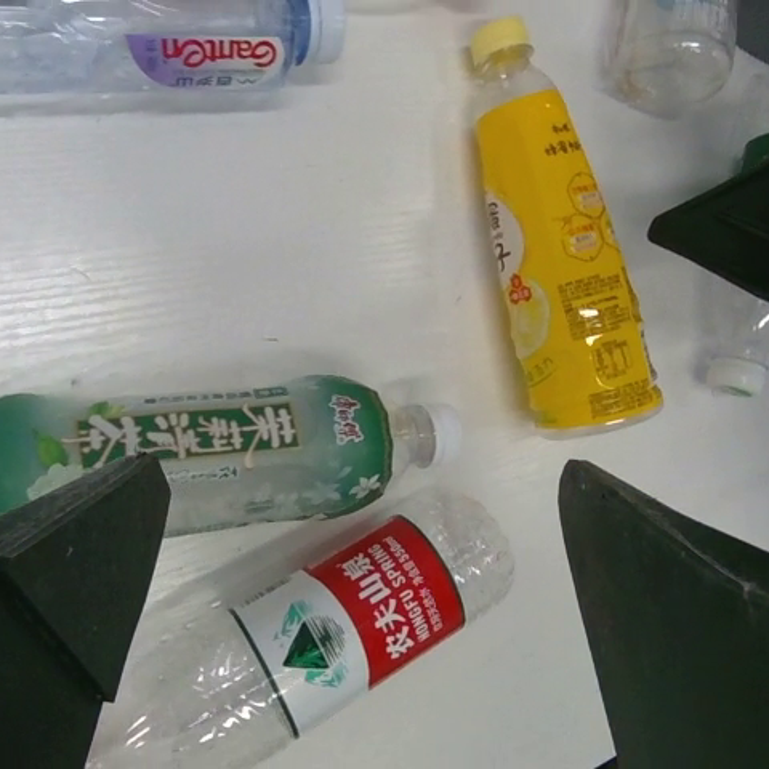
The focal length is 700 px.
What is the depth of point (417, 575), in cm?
30.9
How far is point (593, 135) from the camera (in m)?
0.421
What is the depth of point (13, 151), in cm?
29.0
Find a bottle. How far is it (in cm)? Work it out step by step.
Position in the image: (572, 303)
Opposite edges: (491, 241), (605, 211)
Size in pixels = √((605 − 491)² + (241 − 211)²) = 118 px
Actual size ≈ 5.8 cm
Depth = focal length × actual size ÷ size in pixels = 700 × 5.8 ÷ 118 = 34.4 cm
